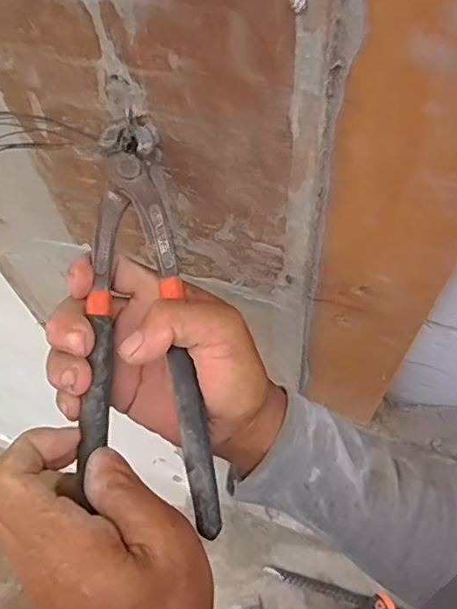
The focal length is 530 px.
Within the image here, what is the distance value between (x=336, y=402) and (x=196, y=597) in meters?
0.343

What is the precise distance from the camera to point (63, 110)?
31.1 centimetres

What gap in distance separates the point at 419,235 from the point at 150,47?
17.9 cm

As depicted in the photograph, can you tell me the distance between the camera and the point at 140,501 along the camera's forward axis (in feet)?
0.793

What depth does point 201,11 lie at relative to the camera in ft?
0.731

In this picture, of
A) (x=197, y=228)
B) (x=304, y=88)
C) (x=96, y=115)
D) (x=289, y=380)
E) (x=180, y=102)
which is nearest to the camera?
(x=304, y=88)

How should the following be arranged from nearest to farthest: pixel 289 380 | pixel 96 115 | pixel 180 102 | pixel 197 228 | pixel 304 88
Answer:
pixel 304 88, pixel 180 102, pixel 96 115, pixel 197 228, pixel 289 380

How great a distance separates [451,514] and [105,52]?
321mm

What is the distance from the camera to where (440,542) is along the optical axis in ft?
1.020

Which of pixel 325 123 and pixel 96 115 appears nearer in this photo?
pixel 325 123

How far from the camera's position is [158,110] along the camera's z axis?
283mm

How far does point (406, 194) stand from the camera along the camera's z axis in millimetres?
279

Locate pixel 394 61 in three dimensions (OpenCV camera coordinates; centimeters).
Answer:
(7.1, -10.4, 21.9)

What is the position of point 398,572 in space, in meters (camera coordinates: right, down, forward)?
(0.100, 0.156, 0.319)

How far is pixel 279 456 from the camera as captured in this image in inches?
11.91

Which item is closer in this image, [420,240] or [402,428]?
[420,240]

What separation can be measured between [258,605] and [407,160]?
48.33 inches

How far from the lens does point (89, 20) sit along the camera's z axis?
0.248 meters

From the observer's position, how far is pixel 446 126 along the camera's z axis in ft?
0.768

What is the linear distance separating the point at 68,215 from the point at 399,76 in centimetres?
27.7

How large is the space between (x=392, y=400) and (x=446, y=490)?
21.5 cm

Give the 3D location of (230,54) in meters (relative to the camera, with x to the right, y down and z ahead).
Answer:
(0.001, -0.114, 0.234)

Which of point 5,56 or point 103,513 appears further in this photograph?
point 5,56
